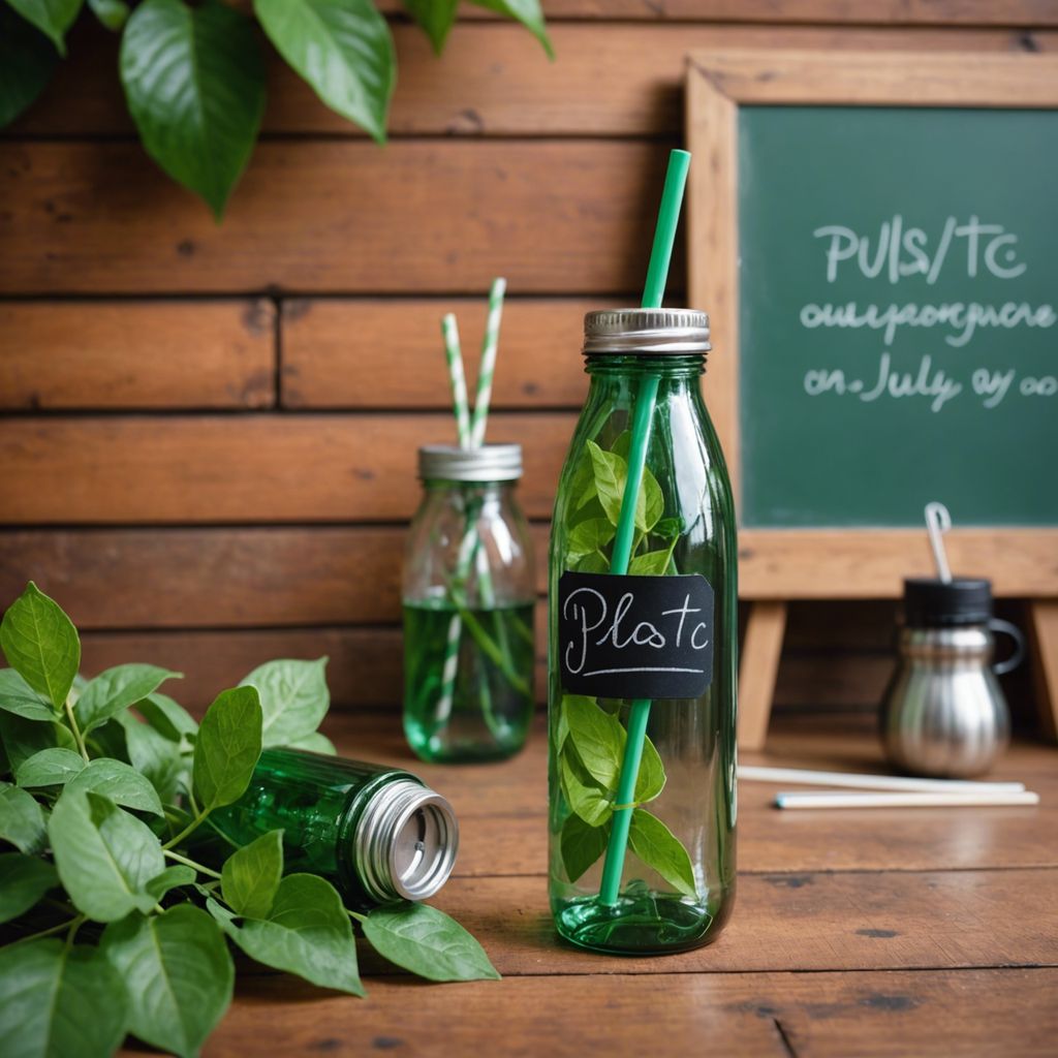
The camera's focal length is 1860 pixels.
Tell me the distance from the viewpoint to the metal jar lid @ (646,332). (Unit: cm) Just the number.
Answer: 61
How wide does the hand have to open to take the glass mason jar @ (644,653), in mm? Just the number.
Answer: 61
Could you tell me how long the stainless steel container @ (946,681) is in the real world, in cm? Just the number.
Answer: 9
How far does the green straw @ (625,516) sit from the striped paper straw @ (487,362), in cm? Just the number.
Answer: 29
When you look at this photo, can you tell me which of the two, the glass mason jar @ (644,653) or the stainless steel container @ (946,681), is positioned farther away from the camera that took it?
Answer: stainless steel container
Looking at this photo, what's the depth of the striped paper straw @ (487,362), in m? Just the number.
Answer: 0.89
